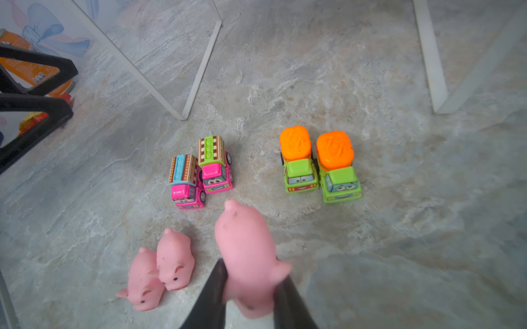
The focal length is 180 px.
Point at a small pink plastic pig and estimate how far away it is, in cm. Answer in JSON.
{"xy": [145, 289], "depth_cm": 15.7}
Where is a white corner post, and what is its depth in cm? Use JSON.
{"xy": [77, 11], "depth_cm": 14.6}
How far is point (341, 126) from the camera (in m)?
0.19
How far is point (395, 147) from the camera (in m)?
0.16
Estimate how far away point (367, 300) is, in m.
0.13
